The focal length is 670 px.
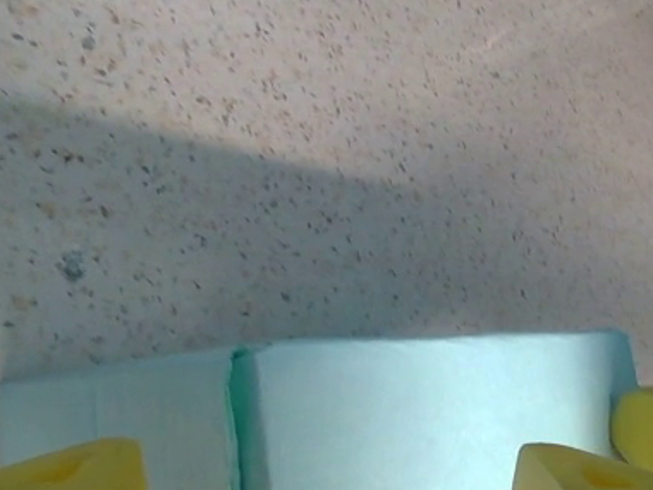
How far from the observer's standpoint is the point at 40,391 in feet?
0.524

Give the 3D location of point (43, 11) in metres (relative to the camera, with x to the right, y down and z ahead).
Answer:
(-0.086, -0.071, 0.200)

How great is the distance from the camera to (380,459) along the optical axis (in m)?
0.124

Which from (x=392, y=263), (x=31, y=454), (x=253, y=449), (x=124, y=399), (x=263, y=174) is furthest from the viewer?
(x=392, y=263)

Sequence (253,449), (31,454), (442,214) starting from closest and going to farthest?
1. (253,449)
2. (31,454)
3. (442,214)

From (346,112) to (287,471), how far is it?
20.6 cm

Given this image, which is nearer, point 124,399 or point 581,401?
point 124,399

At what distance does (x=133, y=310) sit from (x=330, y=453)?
10.9 centimetres

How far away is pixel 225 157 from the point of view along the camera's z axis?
0.788 feet

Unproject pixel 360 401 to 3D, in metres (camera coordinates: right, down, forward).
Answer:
(0.006, 0.029, 0.124)

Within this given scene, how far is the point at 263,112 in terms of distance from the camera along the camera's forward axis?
0.842ft

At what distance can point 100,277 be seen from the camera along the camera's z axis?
0.654 feet

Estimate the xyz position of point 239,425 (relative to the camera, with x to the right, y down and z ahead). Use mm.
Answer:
(-14, 29, 108)

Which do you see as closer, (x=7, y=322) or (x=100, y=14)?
(x=7, y=322)

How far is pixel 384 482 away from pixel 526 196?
0.980 feet

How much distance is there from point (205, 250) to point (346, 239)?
0.070 metres

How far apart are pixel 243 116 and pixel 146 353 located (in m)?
0.095

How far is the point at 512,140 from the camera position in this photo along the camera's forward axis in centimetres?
39.3

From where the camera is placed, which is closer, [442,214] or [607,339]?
[607,339]

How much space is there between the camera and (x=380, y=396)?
0.419ft

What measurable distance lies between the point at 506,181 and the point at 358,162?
0.123 meters

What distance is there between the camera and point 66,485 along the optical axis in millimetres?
75

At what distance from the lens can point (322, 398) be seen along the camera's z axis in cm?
11.8
